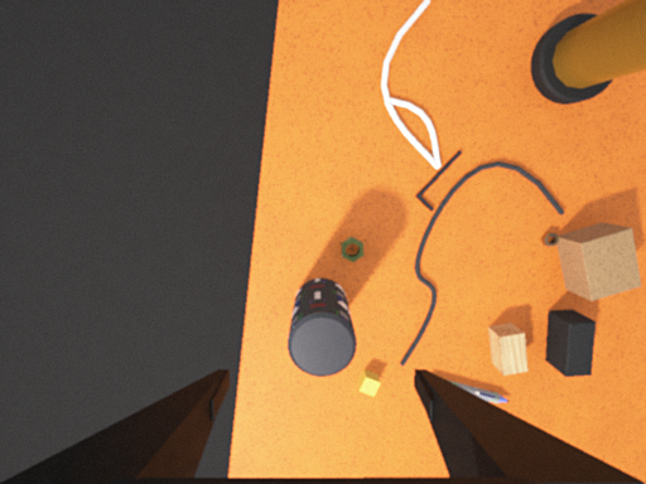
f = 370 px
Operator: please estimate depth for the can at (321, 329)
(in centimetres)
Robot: 34.6 centimeters
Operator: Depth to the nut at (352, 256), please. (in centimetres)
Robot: 44.9 centimeters
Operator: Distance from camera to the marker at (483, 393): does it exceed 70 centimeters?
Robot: No
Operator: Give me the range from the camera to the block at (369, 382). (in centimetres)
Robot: 46.9 centimeters
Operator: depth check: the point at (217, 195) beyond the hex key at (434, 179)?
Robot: Yes
